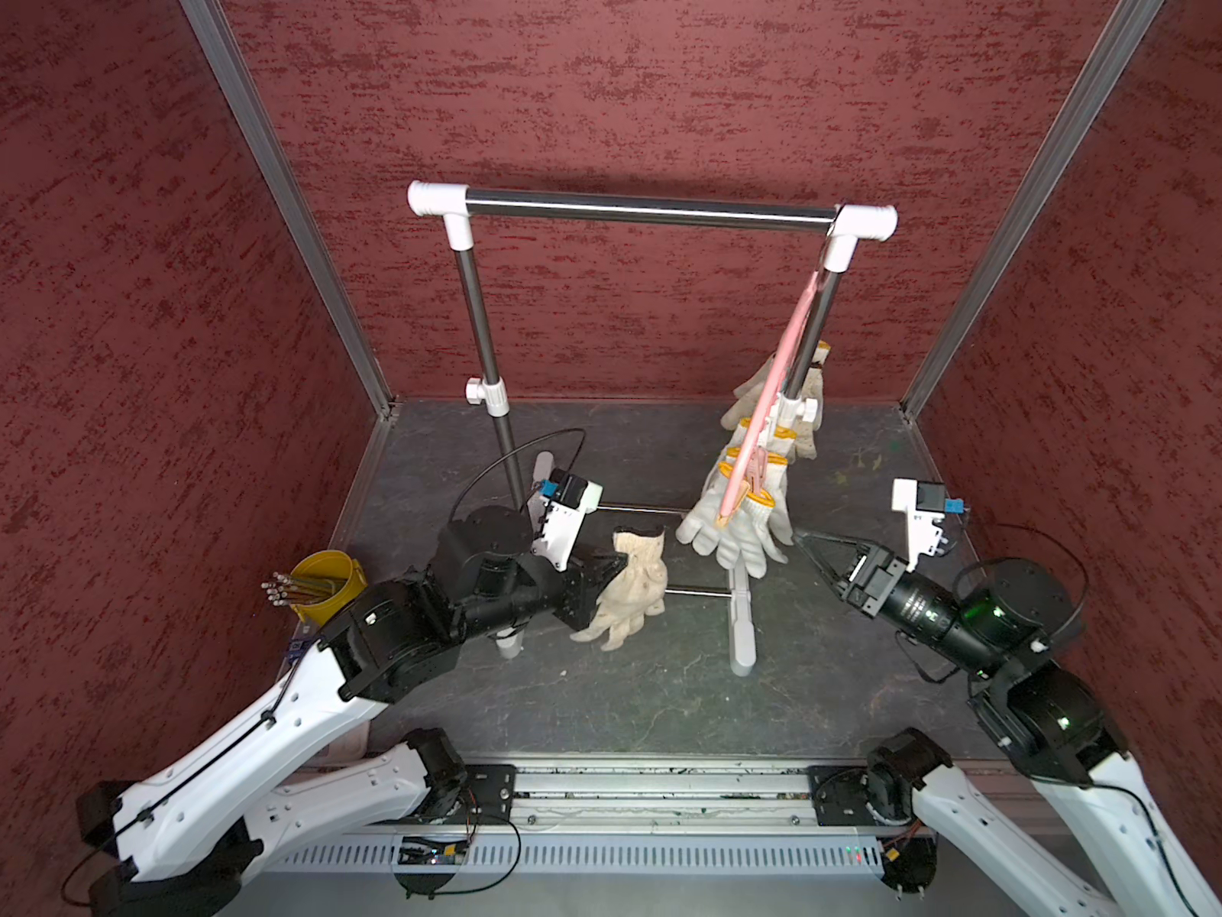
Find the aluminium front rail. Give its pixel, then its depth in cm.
(633, 796), 76.6 cm
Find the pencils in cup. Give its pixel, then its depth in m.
(282, 590), 0.754 m
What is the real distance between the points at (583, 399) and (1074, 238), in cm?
90.6
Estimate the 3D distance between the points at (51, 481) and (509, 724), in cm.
60.5
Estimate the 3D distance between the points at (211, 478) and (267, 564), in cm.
17.9
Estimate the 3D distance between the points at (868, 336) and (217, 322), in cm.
111.6
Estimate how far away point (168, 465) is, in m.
0.680
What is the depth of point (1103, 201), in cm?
77.8
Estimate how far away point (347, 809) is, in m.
0.552
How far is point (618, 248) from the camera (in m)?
0.970
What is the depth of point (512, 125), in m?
0.818
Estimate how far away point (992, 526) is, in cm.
101.8
